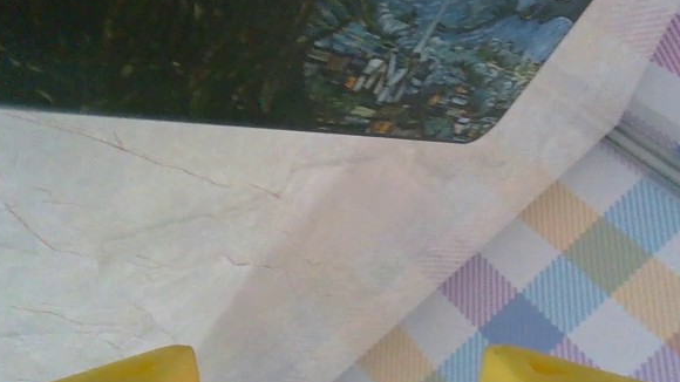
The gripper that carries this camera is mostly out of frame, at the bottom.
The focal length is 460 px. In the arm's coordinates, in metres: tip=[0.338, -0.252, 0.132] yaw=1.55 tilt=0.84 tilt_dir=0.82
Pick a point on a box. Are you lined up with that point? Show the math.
Box: pixel (319, 19)
Spot straight below the gripper: (104, 79)
Gap right in the picture ~ 0.026 m
Gap up in the picture ~ 0.050 m
Picture right, in the arm's axes = (cos(yaw), sin(yaw)) = (cos(1.55), sin(1.55)) = (0.021, 1.000)
Picture up, in the arm's axes = (-sin(yaw), cos(yaw)) = (-1.000, 0.021)
Move = gap right * picture right + gap up * picture up = 0.026 * (0.021, 1.000) + 0.050 * (-1.000, 0.021) = (-0.049, 0.027) m
New position = tip + move = (0.338, -0.252) + (-0.049, 0.027) = (0.289, -0.225) m
Length of the move = sqrt((-0.049)**2 + 0.027**2) = 0.056 m
Lined up (within 0.02 m)? 0.056 >= 0.02, so no
